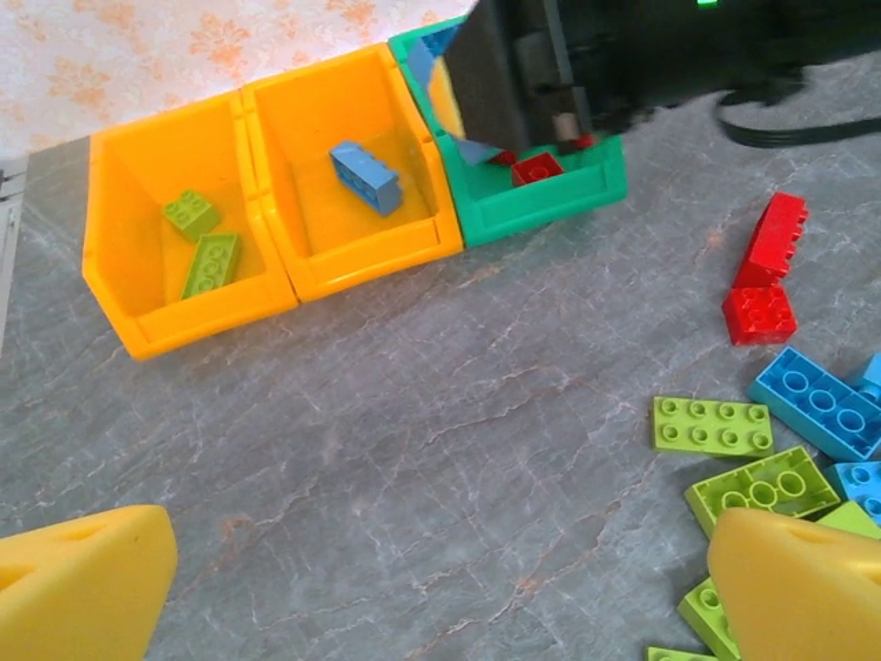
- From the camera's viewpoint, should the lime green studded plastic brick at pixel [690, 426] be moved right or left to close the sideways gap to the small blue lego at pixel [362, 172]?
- Left
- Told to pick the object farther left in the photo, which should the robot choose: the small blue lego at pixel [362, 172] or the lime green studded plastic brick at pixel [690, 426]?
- The small blue lego
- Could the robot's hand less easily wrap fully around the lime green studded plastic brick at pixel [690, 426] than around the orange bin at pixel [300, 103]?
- No
